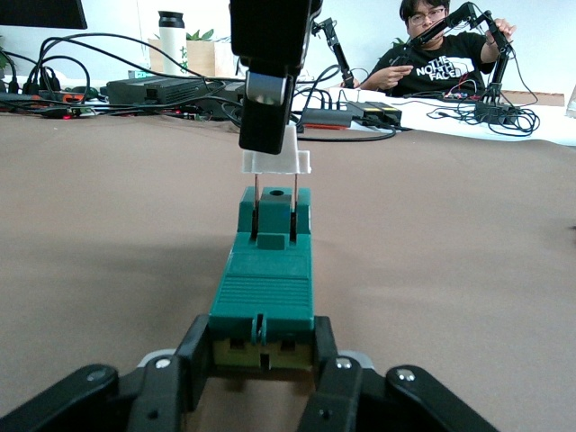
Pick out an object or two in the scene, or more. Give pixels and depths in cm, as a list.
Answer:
- white lever (277,162): 19.3 cm

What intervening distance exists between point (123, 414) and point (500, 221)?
31.1 centimetres

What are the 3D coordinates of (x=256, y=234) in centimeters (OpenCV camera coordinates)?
(-1.9, 0.8, 19.9)

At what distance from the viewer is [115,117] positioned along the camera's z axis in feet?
2.08

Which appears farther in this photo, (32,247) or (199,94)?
(199,94)

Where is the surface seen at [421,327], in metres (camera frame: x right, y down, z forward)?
(0.068, 0.056, 0.180)

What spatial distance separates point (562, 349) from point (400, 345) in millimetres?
80

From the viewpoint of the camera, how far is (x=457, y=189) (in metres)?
0.37

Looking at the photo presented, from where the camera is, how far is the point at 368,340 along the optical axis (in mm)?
170

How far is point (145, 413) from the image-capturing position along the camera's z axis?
85mm

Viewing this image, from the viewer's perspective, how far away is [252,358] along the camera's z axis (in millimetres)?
147

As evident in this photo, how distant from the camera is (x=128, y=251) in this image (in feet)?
0.77

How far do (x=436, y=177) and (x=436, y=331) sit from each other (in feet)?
0.88

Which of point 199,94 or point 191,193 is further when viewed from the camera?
point 199,94

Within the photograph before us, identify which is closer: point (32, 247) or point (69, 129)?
point (32, 247)

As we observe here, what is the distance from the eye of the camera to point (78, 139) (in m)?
0.49

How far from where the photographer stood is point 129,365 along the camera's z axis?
0.15 meters

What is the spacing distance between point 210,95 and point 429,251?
516 mm
